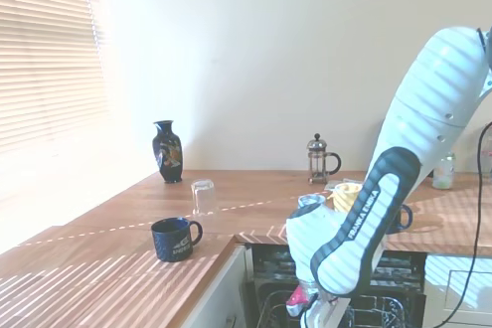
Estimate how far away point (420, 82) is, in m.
0.527
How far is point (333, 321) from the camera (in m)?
0.782
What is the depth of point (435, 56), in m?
0.512
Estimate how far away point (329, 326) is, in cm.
76.3
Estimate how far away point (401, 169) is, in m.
0.545
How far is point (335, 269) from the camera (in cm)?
61.3
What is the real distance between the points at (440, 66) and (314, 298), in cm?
44.1
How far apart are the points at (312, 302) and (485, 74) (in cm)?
45.4
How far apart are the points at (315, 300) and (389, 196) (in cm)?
27.5
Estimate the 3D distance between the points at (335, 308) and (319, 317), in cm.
8.2
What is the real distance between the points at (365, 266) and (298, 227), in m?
0.159
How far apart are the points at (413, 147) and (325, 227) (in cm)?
22.3
